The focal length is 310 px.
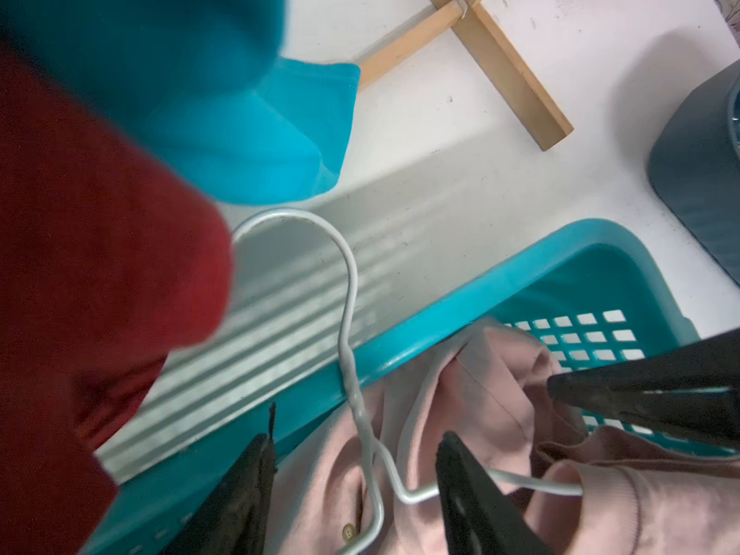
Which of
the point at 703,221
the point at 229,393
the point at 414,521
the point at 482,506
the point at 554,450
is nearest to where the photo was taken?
the point at 482,506

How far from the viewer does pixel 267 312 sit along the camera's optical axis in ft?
0.69

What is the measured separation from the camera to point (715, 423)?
0.324 ft

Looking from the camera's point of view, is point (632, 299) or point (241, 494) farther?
point (632, 299)

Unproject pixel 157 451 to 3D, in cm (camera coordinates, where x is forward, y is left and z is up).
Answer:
(18.7, 13.1, -10.0)

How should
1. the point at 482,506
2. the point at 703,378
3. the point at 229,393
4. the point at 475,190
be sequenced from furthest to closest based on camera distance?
the point at 475,190, the point at 229,393, the point at 703,378, the point at 482,506

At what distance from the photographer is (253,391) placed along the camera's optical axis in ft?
0.67

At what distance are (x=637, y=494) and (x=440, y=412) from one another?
82mm

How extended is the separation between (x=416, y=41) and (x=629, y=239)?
20.8cm

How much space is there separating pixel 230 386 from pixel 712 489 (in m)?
0.24

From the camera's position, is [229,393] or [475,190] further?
[475,190]

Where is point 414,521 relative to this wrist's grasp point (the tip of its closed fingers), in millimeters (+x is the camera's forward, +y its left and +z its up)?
(48, -24, -55)

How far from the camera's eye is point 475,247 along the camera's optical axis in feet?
0.83

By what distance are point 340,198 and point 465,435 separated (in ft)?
0.54

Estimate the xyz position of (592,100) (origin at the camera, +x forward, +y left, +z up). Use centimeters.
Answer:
(29.9, -20.8, 15.6)

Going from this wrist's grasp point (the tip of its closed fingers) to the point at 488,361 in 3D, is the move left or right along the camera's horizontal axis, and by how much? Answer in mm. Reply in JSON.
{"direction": "right", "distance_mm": 65}

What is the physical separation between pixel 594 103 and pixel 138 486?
0.41m

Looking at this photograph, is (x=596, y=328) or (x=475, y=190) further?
(x=475, y=190)

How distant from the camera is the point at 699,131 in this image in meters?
0.26

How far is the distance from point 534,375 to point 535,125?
20.2cm

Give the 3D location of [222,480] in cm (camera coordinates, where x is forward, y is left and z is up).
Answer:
(7.4, 3.6, -4.5)

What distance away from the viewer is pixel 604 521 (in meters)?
0.13

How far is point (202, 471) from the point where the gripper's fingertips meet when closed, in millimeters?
53

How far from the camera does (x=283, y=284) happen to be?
0.707 feet

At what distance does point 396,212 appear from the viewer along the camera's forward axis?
0.24m

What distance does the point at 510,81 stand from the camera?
0.872 feet

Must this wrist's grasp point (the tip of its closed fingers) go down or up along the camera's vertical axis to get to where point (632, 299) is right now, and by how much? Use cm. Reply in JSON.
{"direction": "up", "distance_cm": 3.9}
